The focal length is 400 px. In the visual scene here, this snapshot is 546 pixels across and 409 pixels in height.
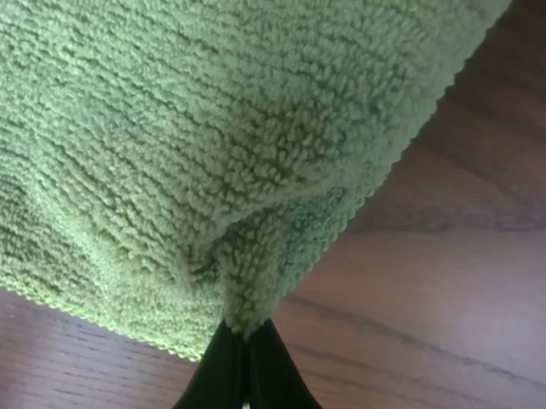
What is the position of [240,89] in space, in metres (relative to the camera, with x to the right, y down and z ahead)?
(-0.008, -0.027, 0.094)

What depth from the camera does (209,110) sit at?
9.5cm

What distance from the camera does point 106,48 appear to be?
0.088 metres

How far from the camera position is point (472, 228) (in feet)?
0.418

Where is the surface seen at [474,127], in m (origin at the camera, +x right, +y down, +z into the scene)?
(0.054, -0.021, 0.110)

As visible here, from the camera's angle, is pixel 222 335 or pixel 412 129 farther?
pixel 412 129

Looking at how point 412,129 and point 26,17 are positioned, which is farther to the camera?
point 412,129

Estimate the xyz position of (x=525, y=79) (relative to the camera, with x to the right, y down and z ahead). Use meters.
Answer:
(0.064, -0.032, 0.105)

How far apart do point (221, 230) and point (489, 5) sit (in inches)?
3.19

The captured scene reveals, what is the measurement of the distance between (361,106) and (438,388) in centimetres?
13.1

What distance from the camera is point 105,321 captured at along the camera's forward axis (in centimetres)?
12.2

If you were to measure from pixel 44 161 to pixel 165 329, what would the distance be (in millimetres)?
61

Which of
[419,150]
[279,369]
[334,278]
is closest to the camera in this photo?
[279,369]

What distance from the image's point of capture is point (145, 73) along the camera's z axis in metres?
0.091

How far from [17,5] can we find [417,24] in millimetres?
89

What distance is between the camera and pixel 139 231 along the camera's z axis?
10.5cm

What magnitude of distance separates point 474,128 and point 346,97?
0.130 ft

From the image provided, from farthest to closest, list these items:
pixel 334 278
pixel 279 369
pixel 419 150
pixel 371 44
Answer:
pixel 334 278, pixel 419 150, pixel 371 44, pixel 279 369

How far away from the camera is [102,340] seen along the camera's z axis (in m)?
0.142

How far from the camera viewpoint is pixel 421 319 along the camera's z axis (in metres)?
0.147

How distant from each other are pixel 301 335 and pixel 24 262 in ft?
0.315

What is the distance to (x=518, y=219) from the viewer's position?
127 mm
